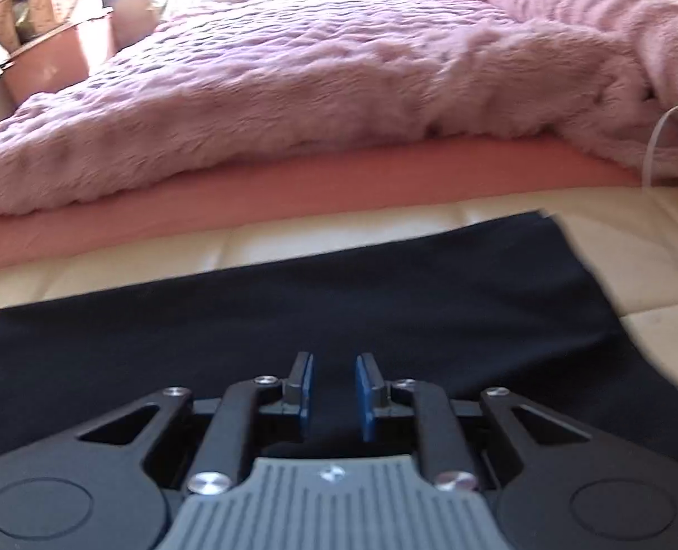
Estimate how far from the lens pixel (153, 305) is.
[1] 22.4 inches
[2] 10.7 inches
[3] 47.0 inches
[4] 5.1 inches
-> 2
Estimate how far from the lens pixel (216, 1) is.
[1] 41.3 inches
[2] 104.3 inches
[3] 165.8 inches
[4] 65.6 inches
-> 4
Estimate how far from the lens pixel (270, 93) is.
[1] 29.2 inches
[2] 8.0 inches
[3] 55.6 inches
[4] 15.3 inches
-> 4
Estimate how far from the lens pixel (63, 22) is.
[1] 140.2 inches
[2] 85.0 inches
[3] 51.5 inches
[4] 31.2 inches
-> 3
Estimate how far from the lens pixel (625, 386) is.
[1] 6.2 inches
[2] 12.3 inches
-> 1
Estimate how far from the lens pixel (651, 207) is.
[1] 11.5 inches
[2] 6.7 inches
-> 1
